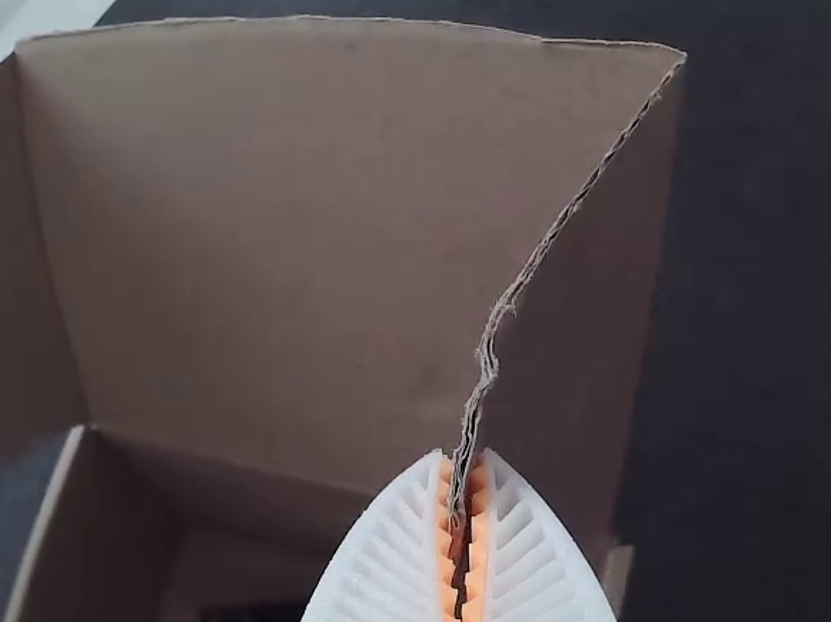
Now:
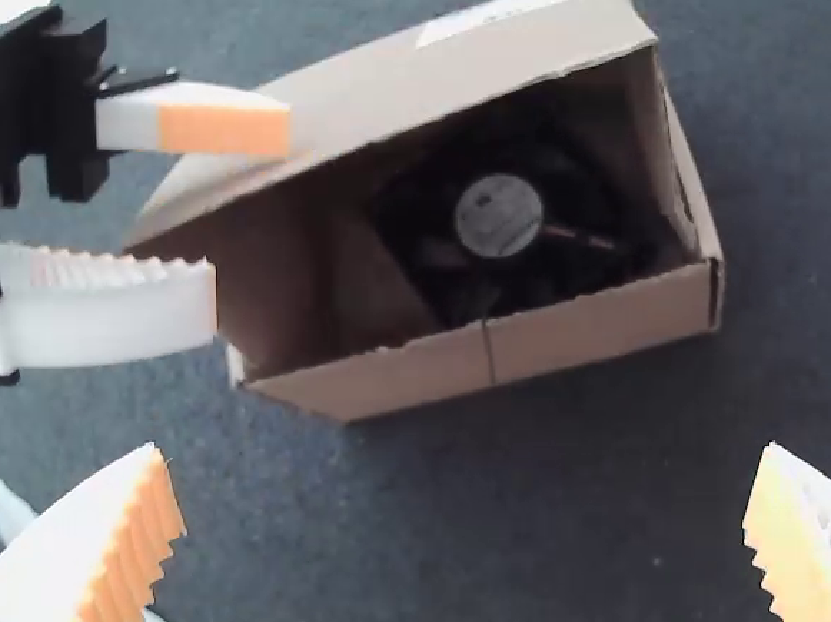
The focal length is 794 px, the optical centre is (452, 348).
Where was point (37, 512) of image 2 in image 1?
out of view
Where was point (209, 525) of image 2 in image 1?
out of view
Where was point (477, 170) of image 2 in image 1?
out of view
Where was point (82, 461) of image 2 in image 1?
out of view
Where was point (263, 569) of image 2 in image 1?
out of view
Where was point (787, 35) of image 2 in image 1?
[706, 480]
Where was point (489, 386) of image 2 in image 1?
out of view
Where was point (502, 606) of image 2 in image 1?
out of view
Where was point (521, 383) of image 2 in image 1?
out of view
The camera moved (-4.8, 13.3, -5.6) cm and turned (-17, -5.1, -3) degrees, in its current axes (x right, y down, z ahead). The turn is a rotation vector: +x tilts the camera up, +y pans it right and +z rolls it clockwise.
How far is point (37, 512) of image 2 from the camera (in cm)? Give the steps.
In image 1: out of view, so can't triangulate
Depth ≈ 40.5 cm
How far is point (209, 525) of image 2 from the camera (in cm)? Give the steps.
In image 1: out of view, so can't triangulate
Depth ≈ 36.6 cm
